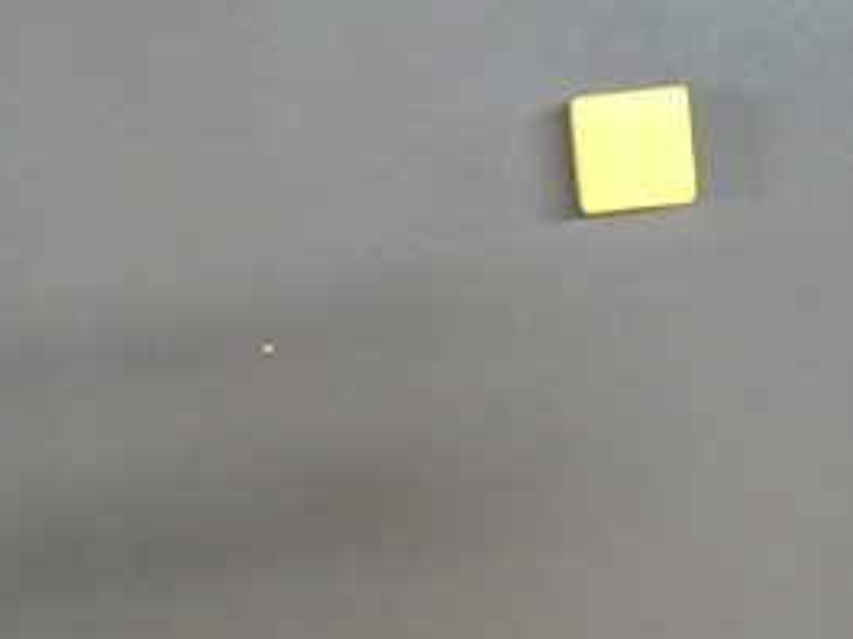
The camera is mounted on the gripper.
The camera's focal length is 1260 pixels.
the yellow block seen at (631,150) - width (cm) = 5.4
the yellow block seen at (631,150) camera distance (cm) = 52.8
